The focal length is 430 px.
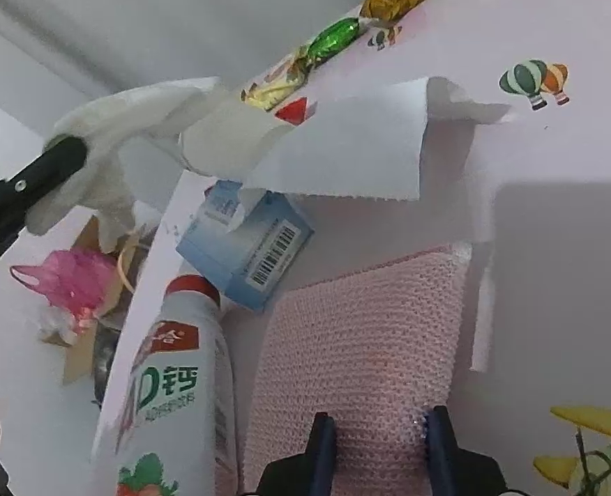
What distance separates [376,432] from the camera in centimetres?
10.8

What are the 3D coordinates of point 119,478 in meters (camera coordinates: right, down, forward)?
(-0.092, 0.101, 0.167)

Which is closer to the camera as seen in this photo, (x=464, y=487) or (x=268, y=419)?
(x=464, y=487)

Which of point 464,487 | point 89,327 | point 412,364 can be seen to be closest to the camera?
point 464,487

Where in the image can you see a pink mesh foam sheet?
[369, 341]

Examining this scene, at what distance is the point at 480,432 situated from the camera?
12.9 centimetres

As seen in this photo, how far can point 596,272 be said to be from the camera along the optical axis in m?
0.128

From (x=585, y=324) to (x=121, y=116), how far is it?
0.754 ft

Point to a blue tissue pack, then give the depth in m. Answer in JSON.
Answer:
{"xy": [250, 240], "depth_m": 0.255}

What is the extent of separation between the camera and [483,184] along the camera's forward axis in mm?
191

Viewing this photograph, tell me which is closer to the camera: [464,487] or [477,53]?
[464,487]

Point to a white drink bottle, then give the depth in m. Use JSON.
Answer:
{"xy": [174, 390], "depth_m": 0.199}

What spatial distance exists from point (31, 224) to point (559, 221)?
24.8cm

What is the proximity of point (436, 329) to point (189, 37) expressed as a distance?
3.879ft

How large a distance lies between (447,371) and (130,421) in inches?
6.14

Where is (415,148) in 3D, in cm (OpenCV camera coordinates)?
(4.0, -3.9, 15.6)

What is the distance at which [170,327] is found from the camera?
0.236 m

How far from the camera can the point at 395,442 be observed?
0.344 feet

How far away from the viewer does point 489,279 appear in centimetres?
16.1

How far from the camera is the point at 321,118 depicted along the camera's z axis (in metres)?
0.198
